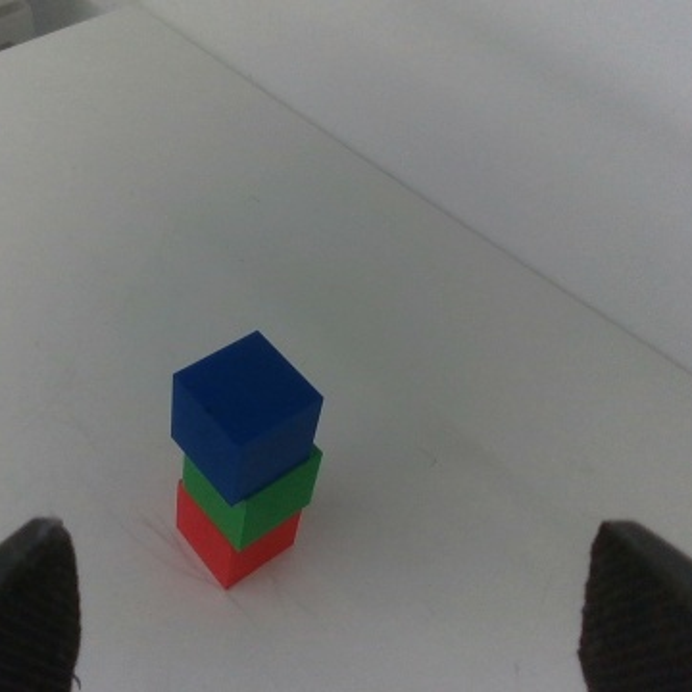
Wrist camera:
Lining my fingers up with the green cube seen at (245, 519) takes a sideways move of twenty-eight millimetres to the left.
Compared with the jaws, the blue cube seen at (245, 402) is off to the left.
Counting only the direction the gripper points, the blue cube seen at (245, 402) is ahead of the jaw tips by two hundred sixty millimetres.
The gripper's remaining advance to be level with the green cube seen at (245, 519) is two hundred sixty-seven millimetres.
